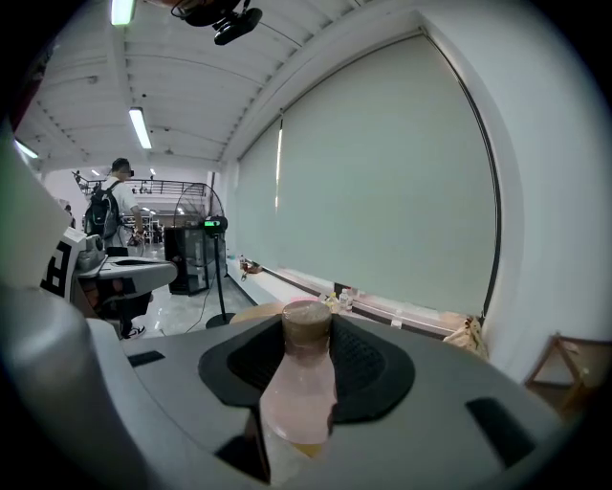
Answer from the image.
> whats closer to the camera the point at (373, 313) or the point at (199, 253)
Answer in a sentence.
The point at (373, 313) is the nearer one.
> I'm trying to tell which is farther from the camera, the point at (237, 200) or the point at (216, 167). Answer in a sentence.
I'd go with the point at (216, 167).
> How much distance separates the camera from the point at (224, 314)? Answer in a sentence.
It's about 1.31 m away.
